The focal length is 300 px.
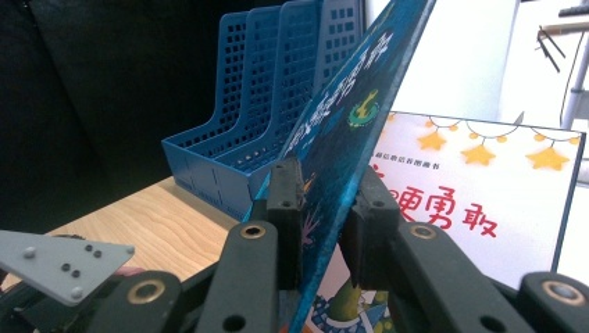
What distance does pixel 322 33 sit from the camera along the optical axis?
40.5 cm

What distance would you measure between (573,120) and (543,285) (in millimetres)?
1895

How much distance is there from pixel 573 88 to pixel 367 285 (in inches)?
73.85

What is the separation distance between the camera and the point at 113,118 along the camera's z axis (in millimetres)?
1101

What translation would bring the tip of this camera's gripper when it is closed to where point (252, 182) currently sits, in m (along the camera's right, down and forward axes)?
(-0.060, 0.013, 0.256)

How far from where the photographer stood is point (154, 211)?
48.6 cm

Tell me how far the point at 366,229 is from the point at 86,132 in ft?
4.057

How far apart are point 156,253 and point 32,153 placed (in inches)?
34.26

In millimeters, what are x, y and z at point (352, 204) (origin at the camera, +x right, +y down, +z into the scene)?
(16, 10, 81)

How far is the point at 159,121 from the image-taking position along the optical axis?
122.1 centimetres

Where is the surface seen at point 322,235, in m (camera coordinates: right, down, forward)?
(0.008, 0.019, 0.081)

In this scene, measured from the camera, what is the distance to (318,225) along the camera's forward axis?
0.284 feet

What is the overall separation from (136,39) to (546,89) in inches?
95.02

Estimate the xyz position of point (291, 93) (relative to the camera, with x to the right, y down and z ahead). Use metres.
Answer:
(-0.005, -0.120, 0.499)

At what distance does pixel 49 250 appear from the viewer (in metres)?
0.185

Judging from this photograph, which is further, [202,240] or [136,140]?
[136,140]

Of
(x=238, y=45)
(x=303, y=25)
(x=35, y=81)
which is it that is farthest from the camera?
(x=35, y=81)

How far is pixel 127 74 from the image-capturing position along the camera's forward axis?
110.7 cm

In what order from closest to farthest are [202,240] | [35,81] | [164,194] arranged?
1. [202,240]
2. [164,194]
3. [35,81]

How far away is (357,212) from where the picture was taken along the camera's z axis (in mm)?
76

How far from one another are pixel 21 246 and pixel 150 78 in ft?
3.711

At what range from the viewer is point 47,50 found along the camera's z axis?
947mm

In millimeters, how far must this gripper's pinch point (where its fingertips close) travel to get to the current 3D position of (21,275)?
179

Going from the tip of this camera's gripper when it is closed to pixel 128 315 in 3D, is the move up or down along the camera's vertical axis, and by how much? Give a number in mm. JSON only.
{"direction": "down", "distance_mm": 19}

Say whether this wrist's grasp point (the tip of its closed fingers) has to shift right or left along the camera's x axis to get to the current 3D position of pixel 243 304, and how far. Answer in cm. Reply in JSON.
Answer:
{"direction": "left", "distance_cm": 1.7}

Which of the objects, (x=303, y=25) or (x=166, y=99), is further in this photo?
(x=166, y=99)
